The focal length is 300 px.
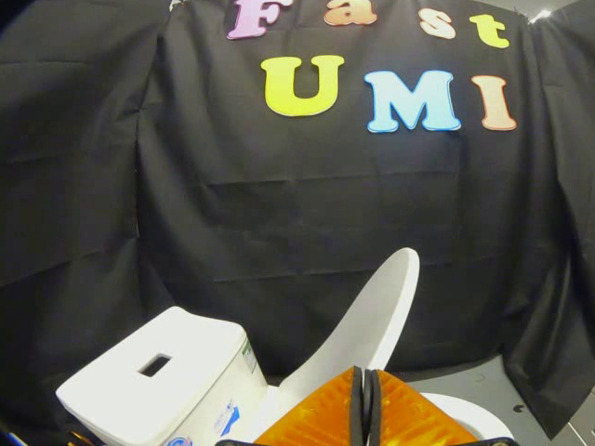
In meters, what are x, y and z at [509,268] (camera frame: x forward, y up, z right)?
(1.040, -0.215, 0.875)

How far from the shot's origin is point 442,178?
1045 mm

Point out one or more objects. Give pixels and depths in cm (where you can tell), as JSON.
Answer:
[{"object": "toilet lid", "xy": [372, 320]}, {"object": "tank", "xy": [162, 379], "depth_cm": 34.2}]

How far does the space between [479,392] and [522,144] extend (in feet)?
3.967

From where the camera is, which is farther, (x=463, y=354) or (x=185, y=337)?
(x=463, y=354)

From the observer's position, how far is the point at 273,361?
1.151 metres

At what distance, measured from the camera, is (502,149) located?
1.009 meters

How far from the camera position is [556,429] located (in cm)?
50.0

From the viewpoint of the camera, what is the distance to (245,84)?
110.7cm

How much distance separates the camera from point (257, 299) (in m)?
1.133

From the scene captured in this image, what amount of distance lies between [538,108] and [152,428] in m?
1.624

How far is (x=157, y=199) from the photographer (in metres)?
1.071

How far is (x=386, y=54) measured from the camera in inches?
42.22

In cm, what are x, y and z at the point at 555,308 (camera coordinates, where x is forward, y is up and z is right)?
(82.2, -37.3, 97.7)

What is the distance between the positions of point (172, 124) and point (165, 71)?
0.304m

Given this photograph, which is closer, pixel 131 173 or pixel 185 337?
pixel 185 337

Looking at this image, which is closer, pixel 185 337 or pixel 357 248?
pixel 185 337

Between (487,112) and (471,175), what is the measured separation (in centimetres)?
33.0
